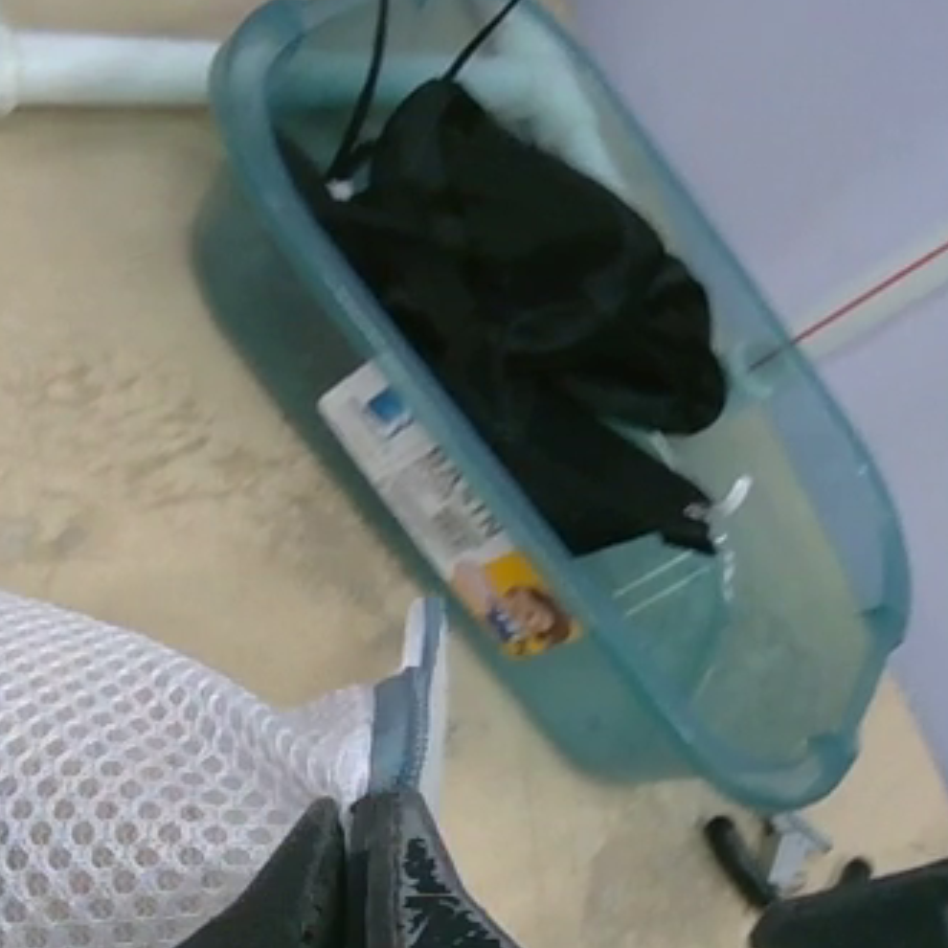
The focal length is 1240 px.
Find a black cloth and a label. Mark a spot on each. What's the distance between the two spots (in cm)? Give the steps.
Black cloth: at (530, 282), depth: about 52.4 cm
Label: at (420, 484), depth: about 44.9 cm
Offset across the image: about 10.4 cm
Depth offset = 52.4 - 44.9 = 7.5 cm
Straight-line distance = sqrt(offset across the image^2 + depth offset^2) = sqrt(10.4^2 + 7.5^2) = 12.8 cm
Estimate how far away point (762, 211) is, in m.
0.74
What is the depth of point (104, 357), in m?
0.44
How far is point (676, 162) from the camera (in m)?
0.77
